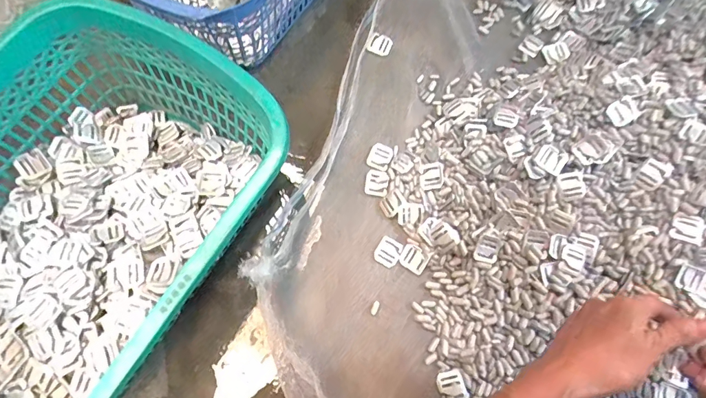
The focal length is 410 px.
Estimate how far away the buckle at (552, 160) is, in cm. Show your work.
Opposite edges: (536, 151), (563, 167)
Physical span ≈ 3.9 cm
Span in pixels = √((563 − 536)² + (167 − 151)²) = 31 px
Distance = focal length × physical span ÷ span in pixels = 410 × 3.9 ÷ 31 = 51.6 cm
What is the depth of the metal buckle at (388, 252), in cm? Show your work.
Opposite edges: (395, 240), (381, 264)
Physical span ≈ 3.6 cm
Span in pixels = √((395 − 381)² + (264 − 240)²) = 28 px
Distance = focal length × physical span ÷ span in pixels = 410 × 3.6 ÷ 28 = 52.7 cm
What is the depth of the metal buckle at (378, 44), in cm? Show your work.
Opposite edges: (368, 42), (390, 51)
Physical span ≈ 3.7 cm
Span in pixels = √((390 − 368)² + (51 − 42)²) = 24 px
Distance = focal length × physical span ÷ span in pixels = 410 × 3.7 ÷ 24 = 63.2 cm
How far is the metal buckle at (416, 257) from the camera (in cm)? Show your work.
Opposite edges: (402, 250), (426, 266)
Physical span ≈ 3.7 cm
Span in pixels = √((426 − 402)² + (266 − 250)²) = 29 px
Distance = focal length × physical span ÷ span in pixels = 410 × 3.7 ÷ 29 = 52.3 cm
